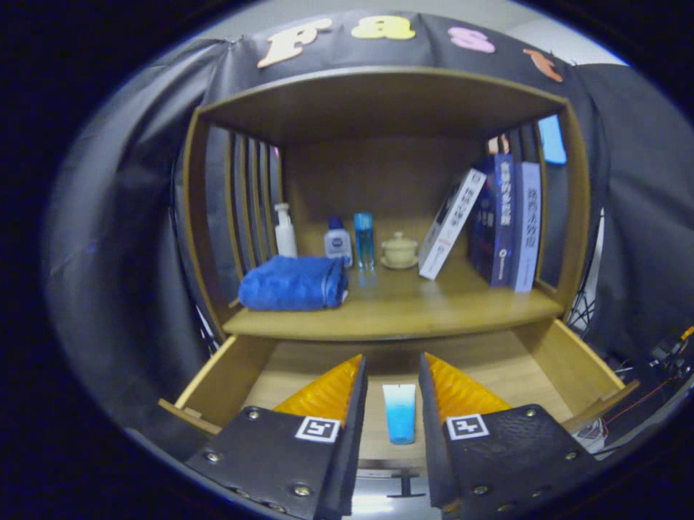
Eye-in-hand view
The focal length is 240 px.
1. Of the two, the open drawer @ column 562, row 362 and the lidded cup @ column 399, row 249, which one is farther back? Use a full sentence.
Ranking the open drawer @ column 562, row 362 and the lidded cup @ column 399, row 249 by depth, the farther comes out as the lidded cup.
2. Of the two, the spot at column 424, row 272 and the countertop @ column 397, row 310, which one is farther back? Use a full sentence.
Ranking the spot at column 424, row 272 and the countertop @ column 397, row 310 by depth, the farther comes out as the spot at column 424, row 272.
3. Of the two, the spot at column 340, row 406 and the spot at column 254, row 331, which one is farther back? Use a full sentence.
Ranking the spot at column 340, row 406 and the spot at column 254, row 331 by depth, the farther comes out as the spot at column 254, row 331.
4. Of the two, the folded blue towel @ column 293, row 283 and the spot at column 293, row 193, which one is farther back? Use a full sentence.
Ranking the folded blue towel @ column 293, row 283 and the spot at column 293, row 193 by depth, the farther comes out as the spot at column 293, row 193.
